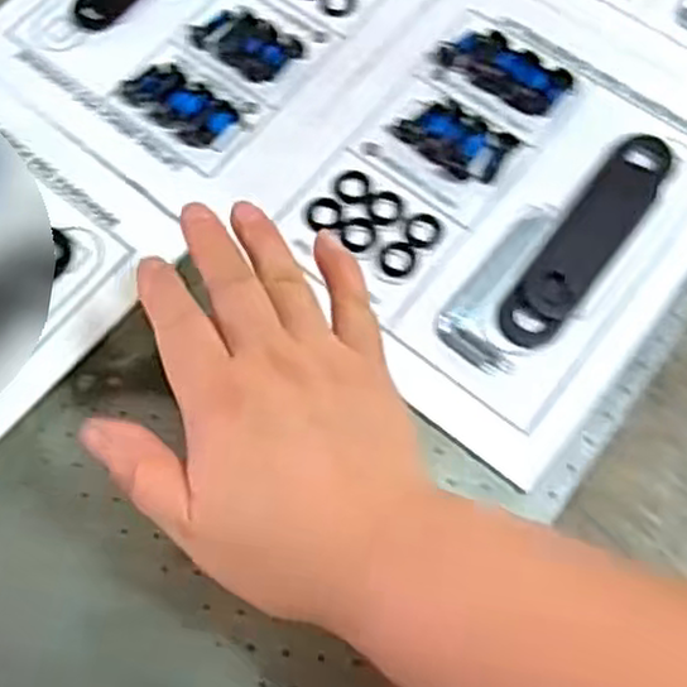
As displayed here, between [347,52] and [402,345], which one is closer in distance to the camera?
[402,345]

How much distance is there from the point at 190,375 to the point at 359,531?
8.4cm

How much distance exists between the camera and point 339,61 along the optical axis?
1.555ft

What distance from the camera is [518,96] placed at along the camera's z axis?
0.460 m

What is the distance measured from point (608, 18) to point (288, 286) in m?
0.267

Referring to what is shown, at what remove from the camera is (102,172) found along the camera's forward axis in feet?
1.480

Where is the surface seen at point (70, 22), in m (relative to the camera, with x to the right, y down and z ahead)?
(-0.154, -0.181, 0.487)

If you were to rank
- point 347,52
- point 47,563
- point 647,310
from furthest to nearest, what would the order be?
1. point 347,52
2. point 647,310
3. point 47,563

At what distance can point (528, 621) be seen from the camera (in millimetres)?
277

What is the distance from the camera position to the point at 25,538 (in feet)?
1.281

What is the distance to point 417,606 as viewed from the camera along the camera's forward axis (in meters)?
0.280

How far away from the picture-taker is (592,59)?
0.477 m

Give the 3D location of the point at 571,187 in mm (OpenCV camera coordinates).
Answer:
(111, -77, 446)

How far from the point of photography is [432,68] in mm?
472

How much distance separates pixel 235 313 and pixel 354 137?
16.3 cm

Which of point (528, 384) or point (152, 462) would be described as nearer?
point (152, 462)

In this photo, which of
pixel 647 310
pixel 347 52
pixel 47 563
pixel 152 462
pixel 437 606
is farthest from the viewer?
pixel 347 52

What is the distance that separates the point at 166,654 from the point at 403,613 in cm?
13.9

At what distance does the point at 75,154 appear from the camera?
45.5 cm

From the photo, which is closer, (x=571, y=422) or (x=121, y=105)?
(x=571, y=422)

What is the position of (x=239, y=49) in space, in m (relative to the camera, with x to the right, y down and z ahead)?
(-0.056, -0.158, 0.472)

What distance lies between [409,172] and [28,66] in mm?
217

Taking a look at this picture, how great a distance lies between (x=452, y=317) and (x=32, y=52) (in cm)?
27.2
